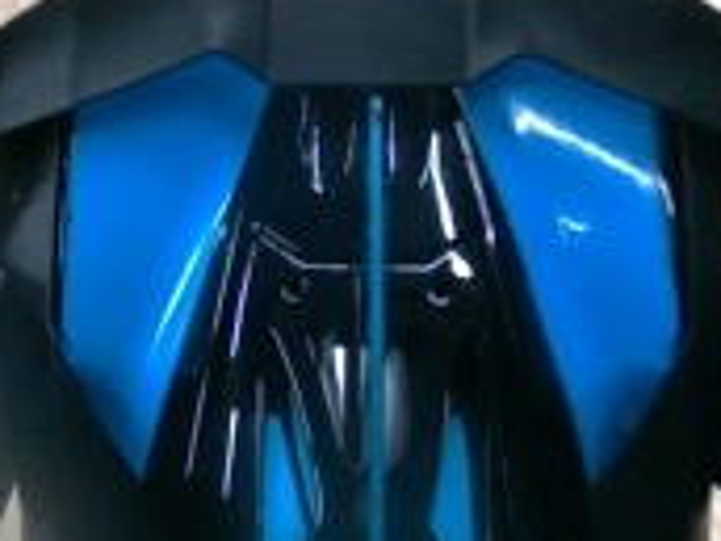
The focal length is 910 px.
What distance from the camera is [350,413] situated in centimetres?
8.1

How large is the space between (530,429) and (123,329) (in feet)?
0.118

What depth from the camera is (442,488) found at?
82 mm

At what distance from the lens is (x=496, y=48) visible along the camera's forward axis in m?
0.075

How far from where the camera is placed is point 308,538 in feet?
0.267

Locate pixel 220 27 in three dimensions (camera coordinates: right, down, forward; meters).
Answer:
(-0.012, -0.020, 0.074)

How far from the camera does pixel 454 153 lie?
7.7 cm

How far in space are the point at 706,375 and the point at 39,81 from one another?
6.2 cm

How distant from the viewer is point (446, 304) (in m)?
0.080

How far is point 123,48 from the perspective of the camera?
2.91 inches

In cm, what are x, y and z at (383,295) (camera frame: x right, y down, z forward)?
(0.2, 0.2, 8.0)

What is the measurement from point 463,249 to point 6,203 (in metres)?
0.040

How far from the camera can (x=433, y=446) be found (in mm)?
82

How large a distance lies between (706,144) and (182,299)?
45mm

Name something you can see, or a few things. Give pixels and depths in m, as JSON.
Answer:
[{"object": "blue-and-black toy car", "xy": [375, 379], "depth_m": 0.081}]
